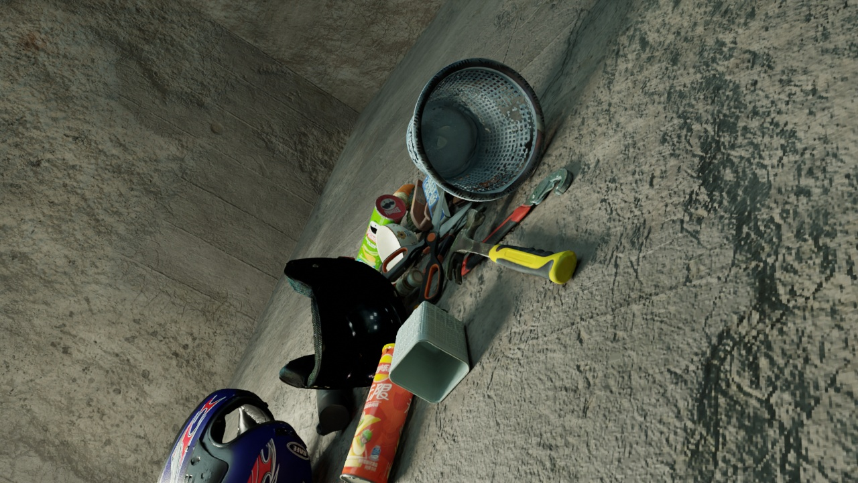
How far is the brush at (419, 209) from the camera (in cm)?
136.8
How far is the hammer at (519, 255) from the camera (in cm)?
89.2
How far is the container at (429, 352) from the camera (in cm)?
90.5
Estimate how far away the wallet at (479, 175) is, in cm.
116.0
